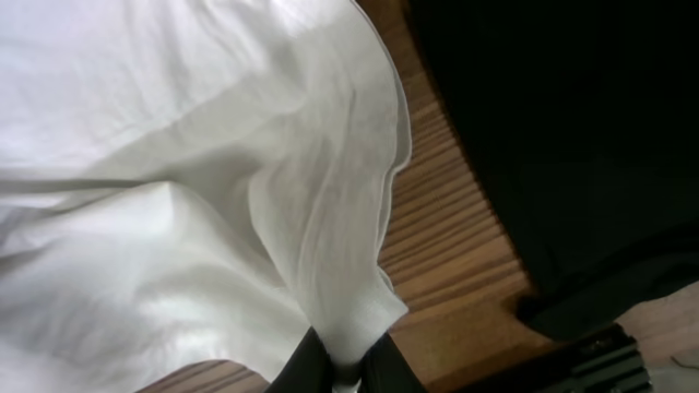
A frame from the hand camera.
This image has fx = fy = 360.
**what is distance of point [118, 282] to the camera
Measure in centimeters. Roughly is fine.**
25

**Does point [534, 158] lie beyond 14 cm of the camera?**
yes

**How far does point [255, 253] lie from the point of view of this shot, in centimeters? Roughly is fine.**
24

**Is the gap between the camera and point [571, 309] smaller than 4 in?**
no

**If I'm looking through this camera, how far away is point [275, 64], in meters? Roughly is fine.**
0.20

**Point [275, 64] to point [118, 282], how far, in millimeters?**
186

